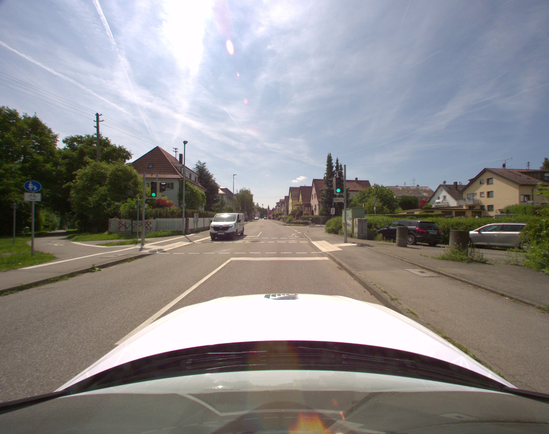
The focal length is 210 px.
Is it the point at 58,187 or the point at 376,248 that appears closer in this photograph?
the point at 376,248

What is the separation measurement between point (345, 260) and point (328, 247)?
12.1ft

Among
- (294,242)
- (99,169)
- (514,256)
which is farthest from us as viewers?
(99,169)

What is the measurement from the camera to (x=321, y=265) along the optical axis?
266 inches

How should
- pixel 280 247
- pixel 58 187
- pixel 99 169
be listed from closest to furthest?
pixel 280 247, pixel 99 169, pixel 58 187

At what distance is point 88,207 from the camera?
20.2 meters

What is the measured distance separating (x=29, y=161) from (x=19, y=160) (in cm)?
82

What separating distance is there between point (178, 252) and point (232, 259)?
354cm

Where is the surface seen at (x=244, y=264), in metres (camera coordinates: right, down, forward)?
(-1.09, 1.58, 6.69)

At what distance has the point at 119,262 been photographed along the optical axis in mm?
7214

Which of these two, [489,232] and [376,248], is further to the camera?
[489,232]

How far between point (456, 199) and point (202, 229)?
62.3m

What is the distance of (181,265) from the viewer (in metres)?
7.16

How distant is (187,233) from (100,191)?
11.2 metres

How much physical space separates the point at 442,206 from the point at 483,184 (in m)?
8.47

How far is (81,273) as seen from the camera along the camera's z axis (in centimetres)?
586

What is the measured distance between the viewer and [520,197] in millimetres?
36436

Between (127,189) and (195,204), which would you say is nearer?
(127,189)

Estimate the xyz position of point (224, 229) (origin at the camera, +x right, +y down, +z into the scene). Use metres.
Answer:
(-3.93, 0.96, 14.90)

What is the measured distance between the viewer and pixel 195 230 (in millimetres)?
19959

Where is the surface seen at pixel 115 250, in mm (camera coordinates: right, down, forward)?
(-7991, 1699, 10113)

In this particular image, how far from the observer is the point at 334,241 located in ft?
42.1

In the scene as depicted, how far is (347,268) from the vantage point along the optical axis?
577cm
